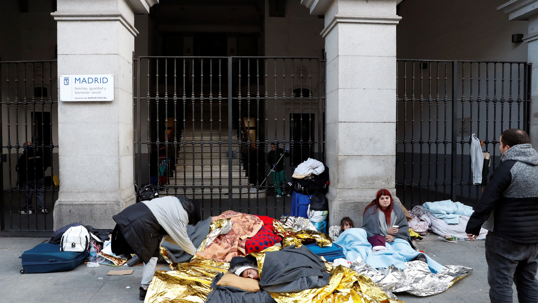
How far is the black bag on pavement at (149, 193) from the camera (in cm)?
583.6
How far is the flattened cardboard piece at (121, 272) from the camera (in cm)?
455.9
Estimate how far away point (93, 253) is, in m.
5.027
